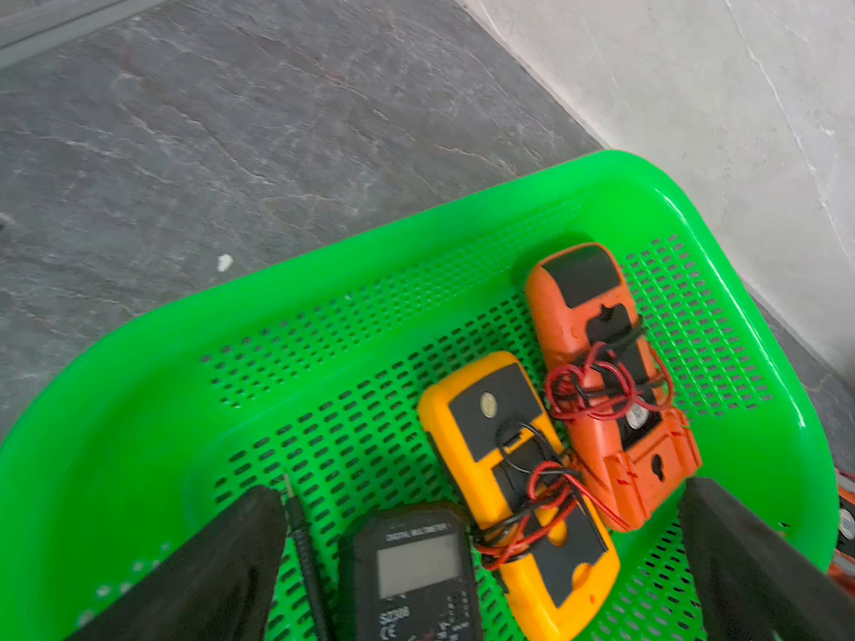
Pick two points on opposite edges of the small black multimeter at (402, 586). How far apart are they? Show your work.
True span ≈ 6.4 cm
Edge pixels: (341, 589), (475, 583)
Apparent span = sqrt((475 - 341)^2 + (589 - 583)^2) = 134 px
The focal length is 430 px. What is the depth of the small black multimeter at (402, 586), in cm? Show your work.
Distance = focal length * true span / apparent span = 430 * 6.4 / 134 = 20.5 cm
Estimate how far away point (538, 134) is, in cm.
41.3
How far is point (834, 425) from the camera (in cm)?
46.4
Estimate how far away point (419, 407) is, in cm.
24.7
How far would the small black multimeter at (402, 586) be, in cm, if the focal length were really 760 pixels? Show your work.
Distance = focal length * true span / apparent span = 760 * 6.4 / 134 = 36.3 cm
